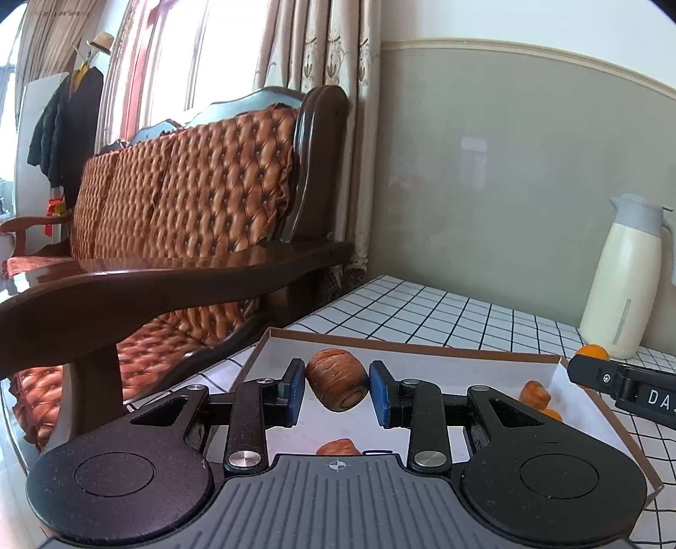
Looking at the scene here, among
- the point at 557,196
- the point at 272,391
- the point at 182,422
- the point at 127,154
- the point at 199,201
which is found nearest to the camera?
the point at 182,422

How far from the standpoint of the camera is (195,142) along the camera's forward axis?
692 millimetres

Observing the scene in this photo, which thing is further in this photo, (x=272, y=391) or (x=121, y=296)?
(x=121, y=296)

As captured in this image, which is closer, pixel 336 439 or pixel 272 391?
pixel 272 391

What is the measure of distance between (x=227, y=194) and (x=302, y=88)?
301mm

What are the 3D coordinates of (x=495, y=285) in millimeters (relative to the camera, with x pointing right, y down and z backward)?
(324, -12, -591)

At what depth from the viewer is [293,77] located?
2.012 feet

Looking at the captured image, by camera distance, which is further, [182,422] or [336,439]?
[336,439]

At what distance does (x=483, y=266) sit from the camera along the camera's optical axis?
59.7 cm

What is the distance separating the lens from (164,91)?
1.172 metres

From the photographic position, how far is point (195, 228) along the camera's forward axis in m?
0.656

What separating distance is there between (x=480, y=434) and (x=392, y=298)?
0.485 metres

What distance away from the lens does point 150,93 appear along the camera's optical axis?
1.244m

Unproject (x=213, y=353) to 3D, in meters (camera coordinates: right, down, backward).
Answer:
(-0.198, 0.098, -0.467)

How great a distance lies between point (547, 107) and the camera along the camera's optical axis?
440 millimetres

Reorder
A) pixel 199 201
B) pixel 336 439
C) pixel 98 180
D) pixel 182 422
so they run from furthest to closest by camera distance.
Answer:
pixel 98 180, pixel 199 201, pixel 336 439, pixel 182 422

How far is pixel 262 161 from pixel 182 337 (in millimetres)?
419

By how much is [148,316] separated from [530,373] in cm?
40.8

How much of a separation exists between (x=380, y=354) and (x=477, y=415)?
0.218 m

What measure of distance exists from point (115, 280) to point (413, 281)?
22.89 inches

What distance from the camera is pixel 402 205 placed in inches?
25.88

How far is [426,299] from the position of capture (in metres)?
0.558

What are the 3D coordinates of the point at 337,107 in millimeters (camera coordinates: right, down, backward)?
(-1, -378, -568)
